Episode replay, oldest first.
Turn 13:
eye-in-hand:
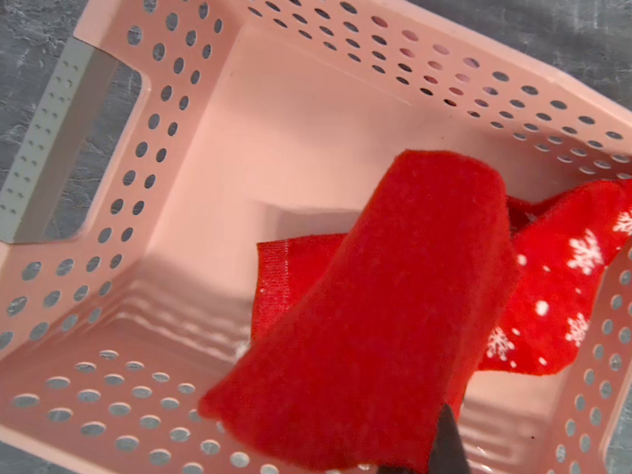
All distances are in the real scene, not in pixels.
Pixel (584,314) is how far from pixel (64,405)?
24.3 cm
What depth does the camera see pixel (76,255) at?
21.6 cm
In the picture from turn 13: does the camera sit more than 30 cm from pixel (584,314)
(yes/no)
No
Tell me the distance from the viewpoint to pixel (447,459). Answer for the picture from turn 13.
7.4 cm
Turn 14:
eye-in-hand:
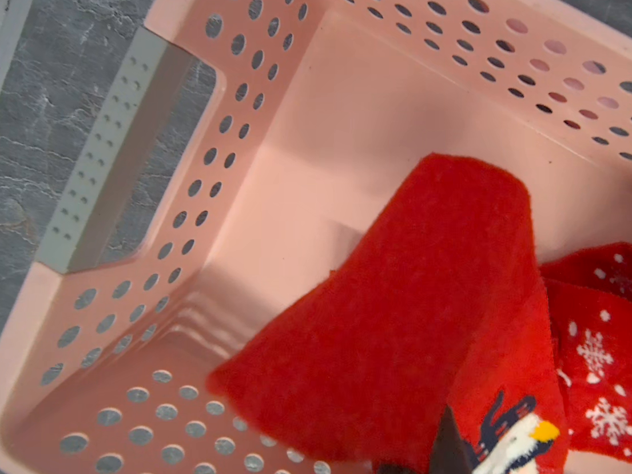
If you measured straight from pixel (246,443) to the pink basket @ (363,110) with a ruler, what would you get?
16.2 cm
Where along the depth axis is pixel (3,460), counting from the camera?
16.4 cm
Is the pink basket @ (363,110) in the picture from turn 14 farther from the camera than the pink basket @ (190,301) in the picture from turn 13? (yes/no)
No
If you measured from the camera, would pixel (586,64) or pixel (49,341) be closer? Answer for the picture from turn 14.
Pixel (586,64)
